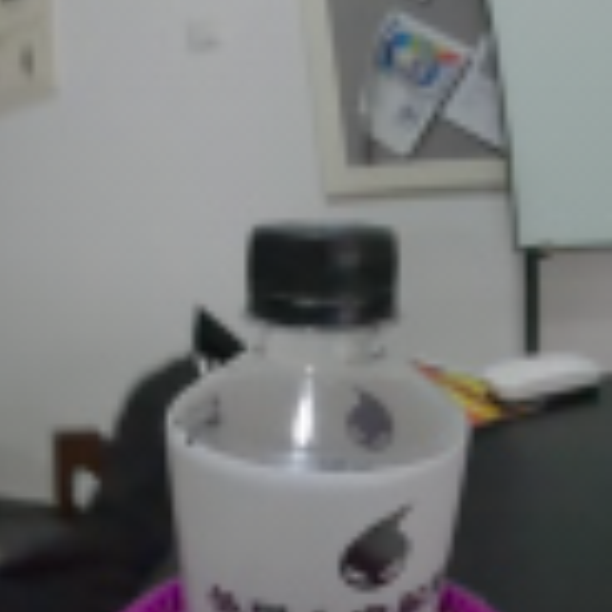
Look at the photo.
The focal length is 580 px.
Tell me the distance from the viewpoint to the point at (375, 169). Measure in mm. Answer in a sentence.
Answer:
It's 1317 millimetres away.
Check whether the distance from the camera to the point at (369, 375) is below 60 millimetres.
Answer:
No
How far away from the viewer does the point at (103, 309) sit? Measure in mm. Tell me briefly.
Answer:
Estimated at 1572 millimetres.
